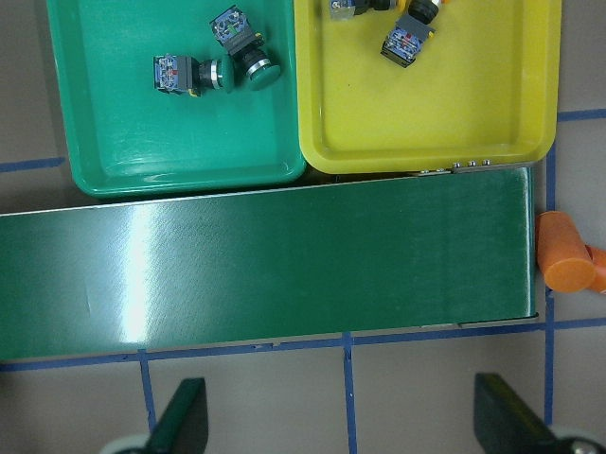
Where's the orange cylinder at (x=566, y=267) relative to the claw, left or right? right
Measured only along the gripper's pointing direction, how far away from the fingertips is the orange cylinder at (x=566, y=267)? ~10.5 inches
